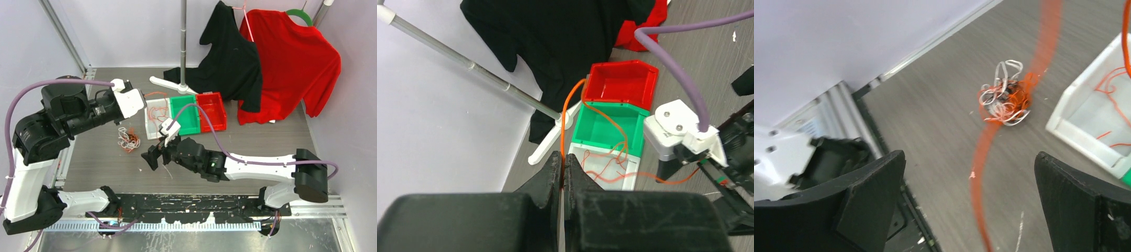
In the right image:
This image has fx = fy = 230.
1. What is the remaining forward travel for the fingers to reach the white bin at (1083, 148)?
about 0.100 meters
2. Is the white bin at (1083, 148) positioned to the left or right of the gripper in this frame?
right
